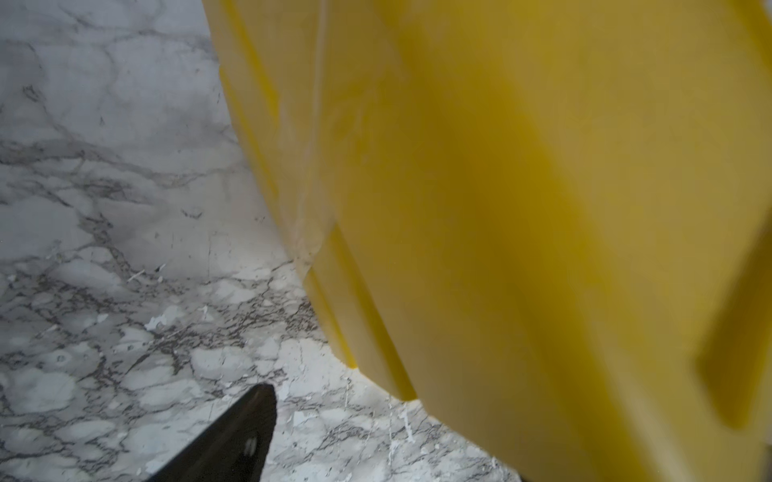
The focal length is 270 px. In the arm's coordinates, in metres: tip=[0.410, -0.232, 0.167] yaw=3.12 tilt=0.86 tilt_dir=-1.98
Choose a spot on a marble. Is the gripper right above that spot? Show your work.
Marble: pixel (157, 312)
Where the gripper would land: (317, 363)
Offset right in the picture ≈ -0.117 m
Offset up in the picture ≈ 0.035 m
Picture right, in the arm's axes = (cos(yaw), sin(yaw)) = (cos(3.12), sin(3.12)) = (-1.000, 0.022)
Picture up, in the arm's axes = (-sin(yaw), cos(yaw)) = (-0.022, -1.000)
Move = offset right × picture right + offset up × picture up = -0.117 × (-1.000, 0.022) + 0.035 × (-0.022, -1.000) = (0.116, -0.038) m
Goal = tip + move = (0.410, -0.232) + (0.116, -0.038) = (0.526, -0.270) m
Distance to move = √(0.116² + (-0.038)²) = 0.122 m
Lined up (within 0.02 m)? 0.122 ≥ 0.02, so no
